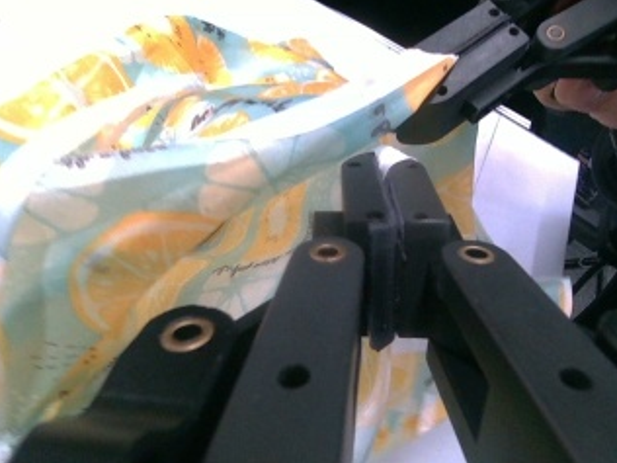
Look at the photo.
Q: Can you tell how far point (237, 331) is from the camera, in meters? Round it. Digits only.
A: 0.07
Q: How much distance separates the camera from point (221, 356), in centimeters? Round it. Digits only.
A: 6
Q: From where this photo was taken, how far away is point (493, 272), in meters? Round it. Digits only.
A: 0.07
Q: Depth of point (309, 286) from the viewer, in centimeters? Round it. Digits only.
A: 7
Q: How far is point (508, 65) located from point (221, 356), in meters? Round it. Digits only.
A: 0.11
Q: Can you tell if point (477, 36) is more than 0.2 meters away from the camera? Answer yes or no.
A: No
